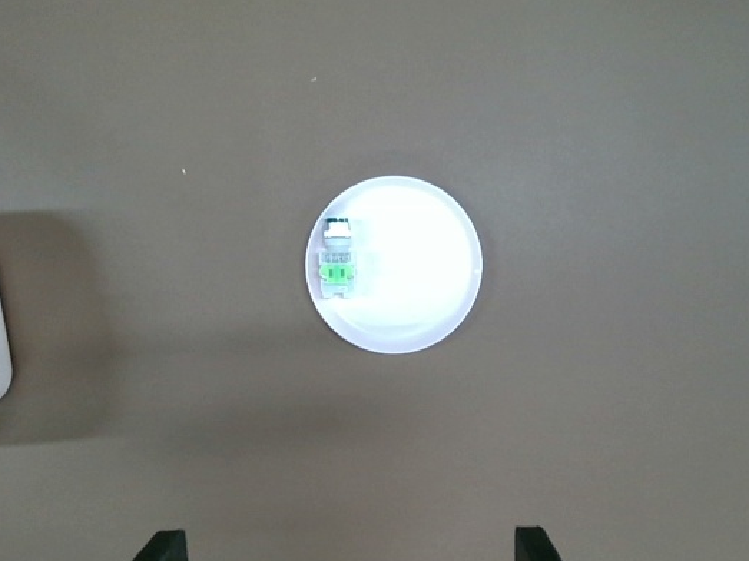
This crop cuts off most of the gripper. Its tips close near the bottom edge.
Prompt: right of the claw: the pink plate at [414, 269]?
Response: Yes

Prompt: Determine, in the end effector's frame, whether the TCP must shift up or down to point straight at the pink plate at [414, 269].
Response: Up

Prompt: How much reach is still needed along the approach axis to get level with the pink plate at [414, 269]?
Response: 44.0 cm

